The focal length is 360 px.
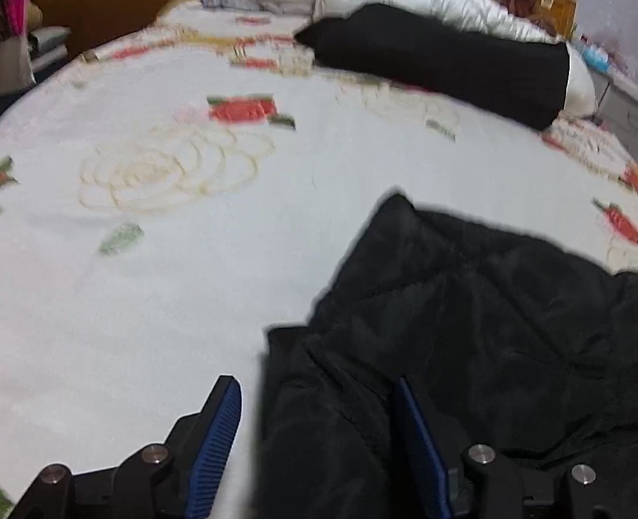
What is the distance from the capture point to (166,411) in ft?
0.517

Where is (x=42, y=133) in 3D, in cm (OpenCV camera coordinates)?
(-35.3, -17.0, 34.5)

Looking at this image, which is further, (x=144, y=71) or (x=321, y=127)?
(x=144, y=71)

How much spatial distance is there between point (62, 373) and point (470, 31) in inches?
32.11

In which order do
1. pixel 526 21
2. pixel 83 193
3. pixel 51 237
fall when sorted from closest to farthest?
1. pixel 51 237
2. pixel 83 193
3. pixel 526 21

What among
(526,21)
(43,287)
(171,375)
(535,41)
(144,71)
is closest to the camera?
(171,375)

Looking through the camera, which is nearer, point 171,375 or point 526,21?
point 171,375

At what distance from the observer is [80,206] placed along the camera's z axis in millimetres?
258

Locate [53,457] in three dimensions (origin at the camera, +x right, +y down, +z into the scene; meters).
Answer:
(-0.133, 0.096, 0.124)

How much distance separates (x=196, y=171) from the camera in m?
0.308

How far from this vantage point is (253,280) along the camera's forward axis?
0.744 feet

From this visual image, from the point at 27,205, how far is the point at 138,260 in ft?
0.507

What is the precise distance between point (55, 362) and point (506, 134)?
0.646 m

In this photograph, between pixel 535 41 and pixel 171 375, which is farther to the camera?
pixel 535 41

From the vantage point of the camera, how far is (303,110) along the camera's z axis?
430 millimetres

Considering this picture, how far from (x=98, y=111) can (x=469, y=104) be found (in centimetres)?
60.9

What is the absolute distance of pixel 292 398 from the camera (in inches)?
4.95

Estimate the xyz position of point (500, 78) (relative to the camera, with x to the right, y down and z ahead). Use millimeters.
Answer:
(341, -348, 561)

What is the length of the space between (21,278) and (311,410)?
229 millimetres

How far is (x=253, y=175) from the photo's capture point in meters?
0.310

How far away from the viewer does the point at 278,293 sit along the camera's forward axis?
0.223 m

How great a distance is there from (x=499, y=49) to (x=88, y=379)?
777 millimetres

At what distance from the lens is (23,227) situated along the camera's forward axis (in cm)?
23.1
